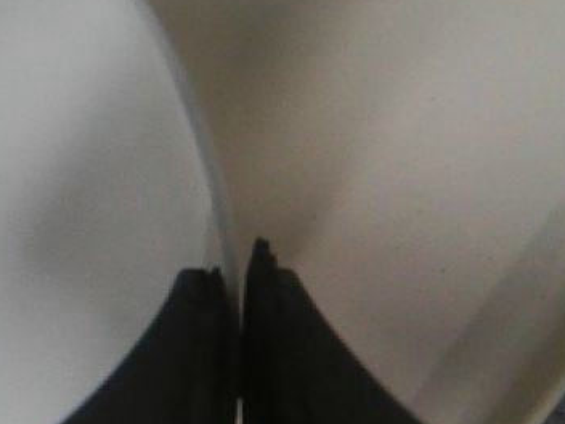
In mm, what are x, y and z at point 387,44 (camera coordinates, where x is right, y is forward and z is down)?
(23, 169, -36)

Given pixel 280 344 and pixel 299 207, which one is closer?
pixel 280 344

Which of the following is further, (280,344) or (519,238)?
(519,238)

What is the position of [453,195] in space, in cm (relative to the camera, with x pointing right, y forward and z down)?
(3.7, 17.2, -0.4)

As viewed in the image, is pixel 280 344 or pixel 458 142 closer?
pixel 280 344

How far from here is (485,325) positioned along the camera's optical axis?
0.174m

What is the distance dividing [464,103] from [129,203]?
0.247ft

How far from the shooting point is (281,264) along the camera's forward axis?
17.5 cm

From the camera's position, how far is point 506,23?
168mm

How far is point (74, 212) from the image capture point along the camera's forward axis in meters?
0.172

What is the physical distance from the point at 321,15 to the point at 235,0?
0.019 m

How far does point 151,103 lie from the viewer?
0.555 ft

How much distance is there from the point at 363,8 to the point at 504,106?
37 millimetres

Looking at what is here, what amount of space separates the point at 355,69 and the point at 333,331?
82mm

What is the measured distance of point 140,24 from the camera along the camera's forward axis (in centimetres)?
17.1

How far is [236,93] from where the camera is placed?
17.3 cm

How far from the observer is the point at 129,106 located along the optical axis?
169 millimetres

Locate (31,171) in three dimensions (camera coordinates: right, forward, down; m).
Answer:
(-0.056, 0.173, -0.009)

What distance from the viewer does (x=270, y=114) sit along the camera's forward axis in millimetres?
172

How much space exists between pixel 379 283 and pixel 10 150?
8.7cm

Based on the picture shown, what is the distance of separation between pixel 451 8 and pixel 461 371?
7.8 cm
